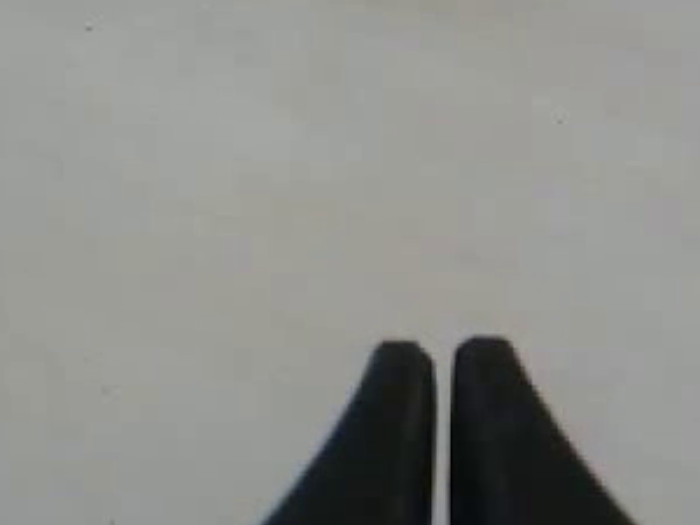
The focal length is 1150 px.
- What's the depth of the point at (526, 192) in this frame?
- 45.6 cm
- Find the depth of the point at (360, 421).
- 9.8 cm
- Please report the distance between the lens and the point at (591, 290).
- 42.6 cm
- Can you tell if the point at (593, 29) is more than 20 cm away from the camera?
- Yep
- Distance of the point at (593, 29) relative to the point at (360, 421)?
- 43.5 cm
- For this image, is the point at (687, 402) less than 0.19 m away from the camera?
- Nope
